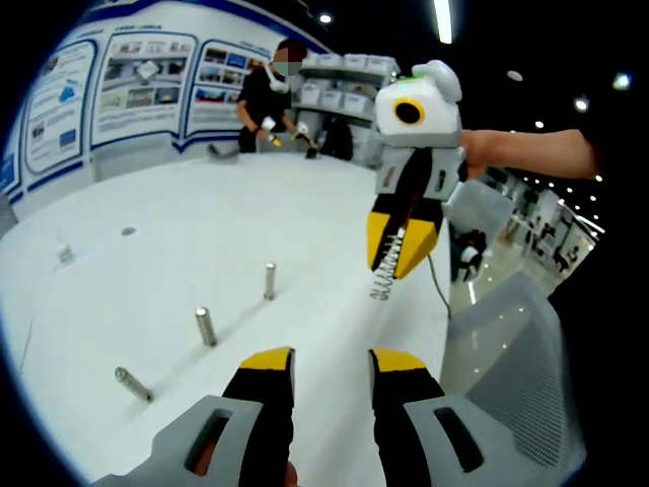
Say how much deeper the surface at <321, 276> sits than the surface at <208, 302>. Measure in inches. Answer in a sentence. The distance from the camera to the surface at <321, 276> minus the distance to the surface at <208, 302> comes out to 4.3 inches.
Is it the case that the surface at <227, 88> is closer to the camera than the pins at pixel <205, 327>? Nope.
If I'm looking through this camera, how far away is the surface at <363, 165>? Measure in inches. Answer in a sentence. The picture puts the surface at <363, 165> at a depth of 88.5 inches.
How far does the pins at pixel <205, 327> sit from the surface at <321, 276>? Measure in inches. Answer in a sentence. The segment joining the surface at <321, 276> and the pins at pixel <205, 327> has a length of 8.4 inches.
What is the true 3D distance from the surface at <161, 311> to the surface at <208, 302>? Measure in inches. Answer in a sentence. Between the surface at <161, 311> and the surface at <208, 302>, the distance is 2.7 inches.
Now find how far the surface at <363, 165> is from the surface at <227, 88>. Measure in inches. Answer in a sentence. The real-world distance between the surface at <227, 88> and the surface at <363, 165> is approximately 70.2 inches.
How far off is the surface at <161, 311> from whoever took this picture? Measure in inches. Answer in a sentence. In camera coordinates, the surface at <161, 311> has a depth of 8.2 inches.
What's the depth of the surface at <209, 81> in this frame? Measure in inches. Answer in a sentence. Relative to the camera, the surface at <209, 81> sits at a depth of 56.3 inches.
